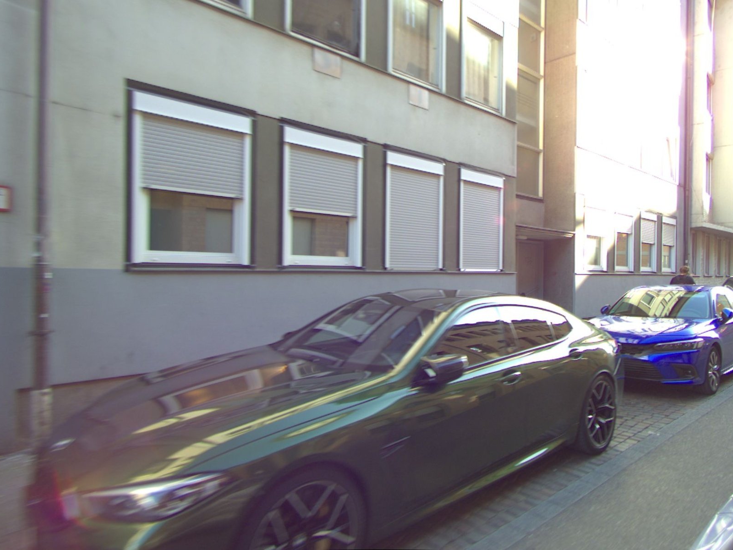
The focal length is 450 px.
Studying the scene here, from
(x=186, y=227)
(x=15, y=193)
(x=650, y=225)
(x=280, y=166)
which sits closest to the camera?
(x=15, y=193)

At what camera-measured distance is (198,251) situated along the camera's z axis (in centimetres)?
492

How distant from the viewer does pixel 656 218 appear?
41.3 feet

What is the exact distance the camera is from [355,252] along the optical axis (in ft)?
20.3

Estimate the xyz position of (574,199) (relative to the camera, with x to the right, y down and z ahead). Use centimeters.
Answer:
(458, -160, 986)

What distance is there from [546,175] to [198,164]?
8158 millimetres

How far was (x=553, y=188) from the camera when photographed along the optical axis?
10230 mm

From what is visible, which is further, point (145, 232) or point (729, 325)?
point (729, 325)

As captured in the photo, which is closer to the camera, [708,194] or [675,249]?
[675,249]

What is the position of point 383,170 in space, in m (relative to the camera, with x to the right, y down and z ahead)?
(0.23, -1.41, 6.33)

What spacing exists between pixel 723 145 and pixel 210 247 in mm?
19387

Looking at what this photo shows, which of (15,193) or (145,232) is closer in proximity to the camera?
(15,193)

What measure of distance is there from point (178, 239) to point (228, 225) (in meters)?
0.57

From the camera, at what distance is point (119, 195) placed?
4.34m

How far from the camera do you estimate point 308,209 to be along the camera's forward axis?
5648 millimetres

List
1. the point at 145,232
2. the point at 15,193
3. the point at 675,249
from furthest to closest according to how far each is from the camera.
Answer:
1. the point at 675,249
2. the point at 145,232
3. the point at 15,193

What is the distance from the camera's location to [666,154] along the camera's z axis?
13.7m

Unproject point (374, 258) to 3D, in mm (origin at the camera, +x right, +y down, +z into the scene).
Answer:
(116, -221, 6292)

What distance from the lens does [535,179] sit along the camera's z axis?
34.5 ft

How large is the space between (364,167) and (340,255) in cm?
120

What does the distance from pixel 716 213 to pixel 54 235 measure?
2017cm

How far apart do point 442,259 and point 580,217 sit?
4562mm

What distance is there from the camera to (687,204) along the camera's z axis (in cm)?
1410
